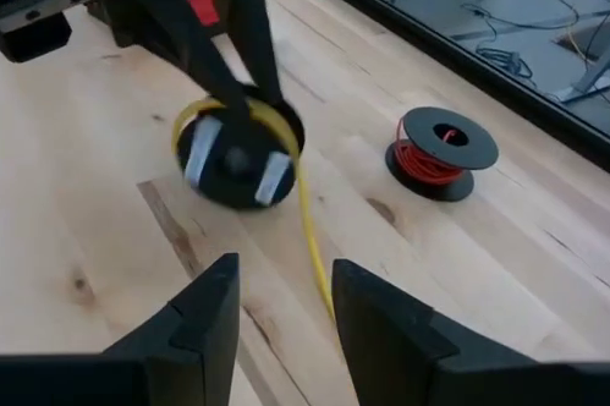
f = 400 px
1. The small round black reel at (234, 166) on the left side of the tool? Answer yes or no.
yes
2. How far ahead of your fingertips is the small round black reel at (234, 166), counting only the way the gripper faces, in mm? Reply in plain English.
Still 102 millimetres.
